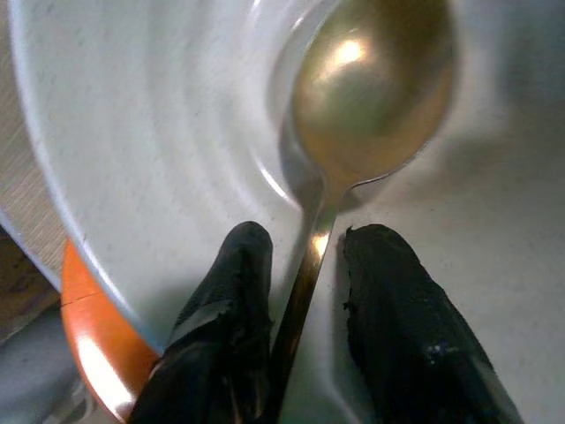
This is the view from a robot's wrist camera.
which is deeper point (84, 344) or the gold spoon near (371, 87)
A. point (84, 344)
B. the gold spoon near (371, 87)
A.
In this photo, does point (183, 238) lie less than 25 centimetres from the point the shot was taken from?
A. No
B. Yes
B.
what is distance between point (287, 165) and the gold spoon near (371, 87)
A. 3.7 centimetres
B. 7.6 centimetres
A.
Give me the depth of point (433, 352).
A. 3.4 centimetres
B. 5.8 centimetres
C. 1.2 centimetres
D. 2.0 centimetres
B.
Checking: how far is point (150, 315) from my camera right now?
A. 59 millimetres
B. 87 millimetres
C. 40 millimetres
B.
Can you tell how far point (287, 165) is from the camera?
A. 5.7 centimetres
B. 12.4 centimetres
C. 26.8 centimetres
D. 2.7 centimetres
B.
